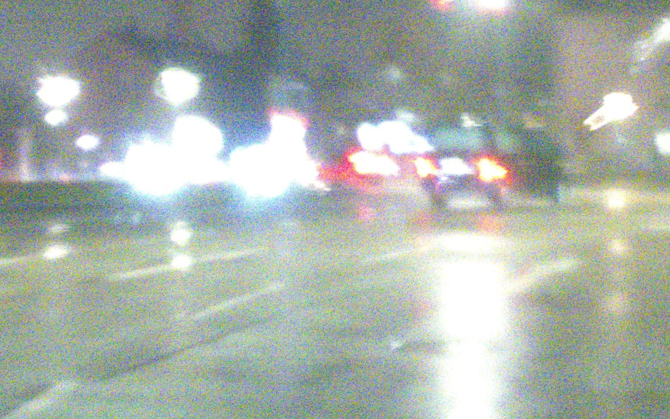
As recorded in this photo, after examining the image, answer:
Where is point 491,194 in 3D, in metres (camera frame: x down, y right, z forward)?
(-0.32, 3.42, 33.20)

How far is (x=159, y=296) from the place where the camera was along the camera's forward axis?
48.7 feet

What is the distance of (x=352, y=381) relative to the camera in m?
9.95

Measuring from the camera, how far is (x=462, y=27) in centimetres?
4584

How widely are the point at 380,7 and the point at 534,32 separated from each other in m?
4.69

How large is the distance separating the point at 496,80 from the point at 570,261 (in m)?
27.8

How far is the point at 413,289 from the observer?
51.8ft

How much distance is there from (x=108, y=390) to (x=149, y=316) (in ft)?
12.5

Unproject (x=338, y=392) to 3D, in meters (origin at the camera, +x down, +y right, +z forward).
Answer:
(1.12, 0.02, 9.33)

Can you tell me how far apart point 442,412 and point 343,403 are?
0.60 meters

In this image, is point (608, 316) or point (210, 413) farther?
point (608, 316)

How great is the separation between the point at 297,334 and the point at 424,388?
8.95ft

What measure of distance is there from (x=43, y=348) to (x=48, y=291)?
13.0 ft

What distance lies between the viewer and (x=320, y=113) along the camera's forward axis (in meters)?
45.6

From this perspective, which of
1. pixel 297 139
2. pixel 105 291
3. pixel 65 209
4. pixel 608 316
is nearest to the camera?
pixel 608 316

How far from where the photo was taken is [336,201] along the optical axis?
1794 inches

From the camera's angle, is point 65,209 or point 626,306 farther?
point 65,209

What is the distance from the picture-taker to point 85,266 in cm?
1760

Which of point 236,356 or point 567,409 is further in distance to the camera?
point 236,356

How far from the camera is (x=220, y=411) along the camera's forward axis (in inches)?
338

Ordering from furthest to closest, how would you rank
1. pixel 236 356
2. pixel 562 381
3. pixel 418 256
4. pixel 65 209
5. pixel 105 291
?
pixel 65 209 > pixel 418 256 > pixel 105 291 > pixel 236 356 > pixel 562 381

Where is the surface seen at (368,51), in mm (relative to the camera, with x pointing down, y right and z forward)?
(-4704, 1008, 45334)

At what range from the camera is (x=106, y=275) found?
16.7 metres
